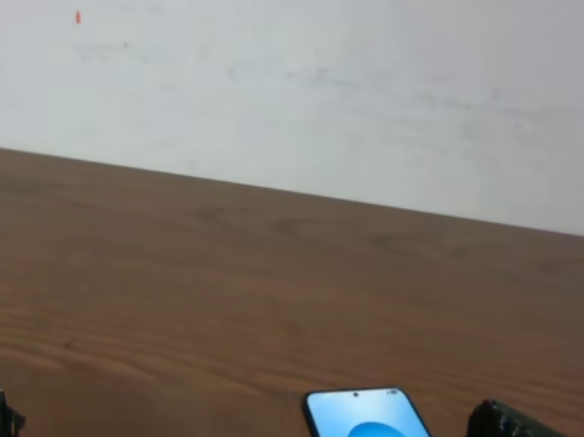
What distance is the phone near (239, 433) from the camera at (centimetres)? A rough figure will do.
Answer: Around 29 cm.
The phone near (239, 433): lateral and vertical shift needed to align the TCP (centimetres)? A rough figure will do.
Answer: 0 cm to the right and 15 cm down.
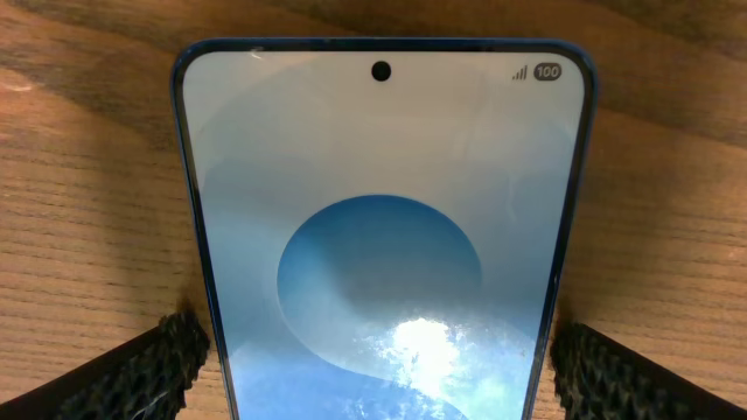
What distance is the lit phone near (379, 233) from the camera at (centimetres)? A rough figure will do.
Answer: Around 8 cm.
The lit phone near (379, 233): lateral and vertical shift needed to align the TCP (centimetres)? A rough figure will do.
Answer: 0 cm to the right and 3 cm up.
